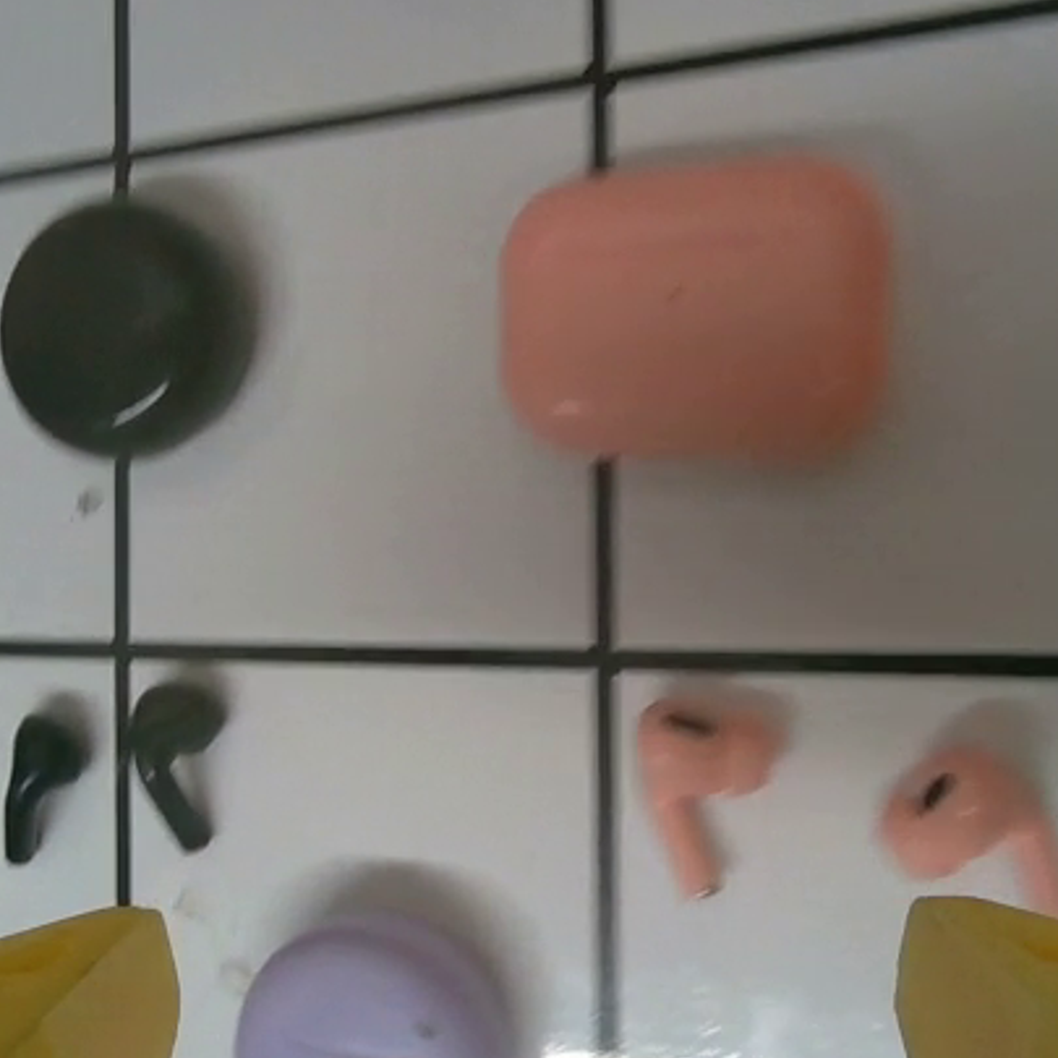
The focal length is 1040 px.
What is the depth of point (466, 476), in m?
0.184
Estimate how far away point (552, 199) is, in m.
0.162
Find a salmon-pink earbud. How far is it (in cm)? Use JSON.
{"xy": [962, 800], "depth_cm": 15.0}
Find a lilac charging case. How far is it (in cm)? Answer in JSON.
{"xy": [374, 1033], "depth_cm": 17.2}
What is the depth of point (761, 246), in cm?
14.9
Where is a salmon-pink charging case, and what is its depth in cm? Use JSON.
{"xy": [696, 309], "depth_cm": 15.2}
